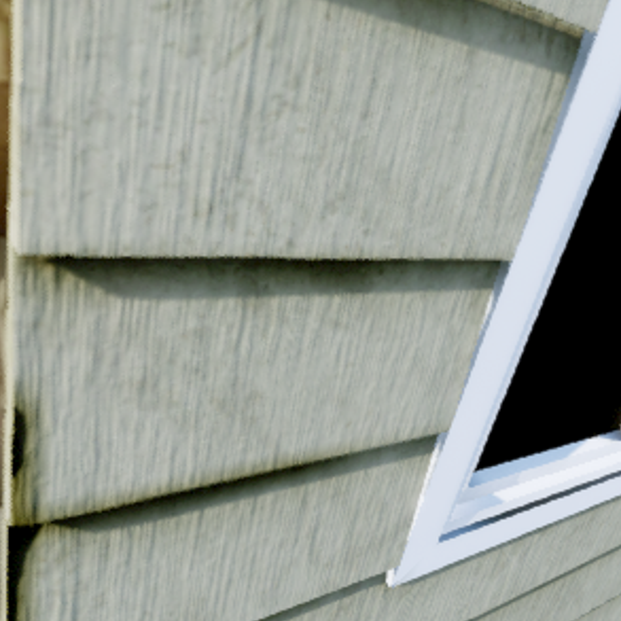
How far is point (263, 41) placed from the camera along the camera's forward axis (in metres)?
0.52

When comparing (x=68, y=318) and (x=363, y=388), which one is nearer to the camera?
(x=68, y=318)

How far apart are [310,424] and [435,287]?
8.0 inches

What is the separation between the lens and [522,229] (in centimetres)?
75

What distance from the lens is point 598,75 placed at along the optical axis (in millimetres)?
686

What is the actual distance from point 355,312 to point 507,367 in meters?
0.30

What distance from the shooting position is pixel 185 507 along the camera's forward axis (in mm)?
724

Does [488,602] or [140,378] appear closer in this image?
[140,378]

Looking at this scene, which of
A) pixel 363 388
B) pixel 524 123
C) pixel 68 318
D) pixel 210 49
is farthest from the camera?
pixel 363 388

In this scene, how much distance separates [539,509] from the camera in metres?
1.14

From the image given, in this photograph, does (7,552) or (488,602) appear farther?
(488,602)

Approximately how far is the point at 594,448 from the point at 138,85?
41.7 inches

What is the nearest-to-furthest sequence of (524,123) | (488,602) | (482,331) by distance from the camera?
(524,123) < (482,331) < (488,602)

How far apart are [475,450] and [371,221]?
464 millimetres

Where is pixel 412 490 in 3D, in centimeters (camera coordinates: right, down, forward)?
(14, 25, 91)

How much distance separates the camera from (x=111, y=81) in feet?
1.61

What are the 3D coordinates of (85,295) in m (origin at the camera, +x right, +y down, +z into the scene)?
(-0.16, -0.01, 0.56)

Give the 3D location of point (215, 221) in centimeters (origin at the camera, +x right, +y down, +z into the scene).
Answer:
(-7, -7, 57)

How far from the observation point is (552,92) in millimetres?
683

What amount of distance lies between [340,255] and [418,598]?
0.71 metres

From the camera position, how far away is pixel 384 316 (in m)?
0.72

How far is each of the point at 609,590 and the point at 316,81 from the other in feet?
5.26

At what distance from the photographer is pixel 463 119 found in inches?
25.3
